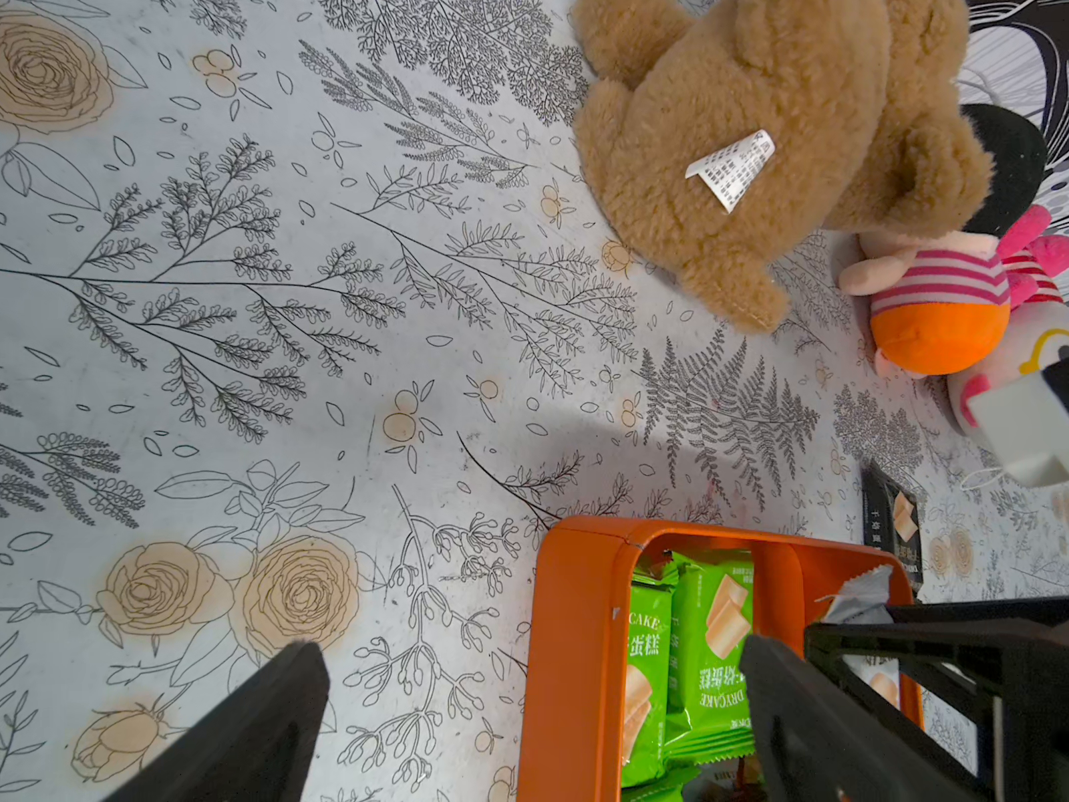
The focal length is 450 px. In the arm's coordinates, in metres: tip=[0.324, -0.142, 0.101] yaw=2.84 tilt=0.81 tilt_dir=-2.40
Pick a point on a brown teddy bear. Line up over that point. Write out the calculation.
Brown teddy bear: at (777, 65)
Where the gripper would land: (412, 588)
Gap right in the image ≈ 0.100 m
Gap up in the image ≈ 0.179 m
Image right, in the arm's axes = (cos(yaw), sin(yaw)) = (cos(2.84), sin(2.84)) = (-0.955, 0.297)
Image up, in the arm's axes = (-sin(yaw), cos(yaw)) = (-0.297, -0.955)
Move = gap right · image right + gap up · image up = 0.100 · (-0.955, 0.297) + 0.179 · (-0.297, -0.955) = (-0.149, -0.141) m
Goal = tip + move = (0.324, -0.142) + (-0.149, -0.141) = (0.175, -0.283) m
Distance to move = √((-0.149)² + (-0.141)²) = 0.205 m
Lined up to begin with (within 0.02 m)? 0.205 ≥ 0.02, so no
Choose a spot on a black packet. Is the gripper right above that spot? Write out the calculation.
Black packet: at (879, 508)
Where the gripper would land: (412, 588)
Gap right in the image ≈ 0.317 m
Gap up in the image ≈ 0.026 m
Image right, in the arm's axes = (cos(yaw), sin(yaw)) = (cos(2.84), sin(2.84)) = (-0.955, 0.297)
Image up, in the arm's axes = (-sin(yaw), cos(yaw)) = (-0.297, -0.955)
Move = gap right · image right + gap up · image up = 0.317 · (-0.955, 0.297) + 0.026 · (-0.297, -0.955) = (-0.310, 0.069) m
Goal = tip + move = (0.324, -0.142) + (-0.310, 0.069) = (0.014, -0.073) m
Distance to move = √((-0.310)² + 0.069²) = 0.318 m
Lined up (within 0.02 m)? 0.318 ≥ 0.02, so no
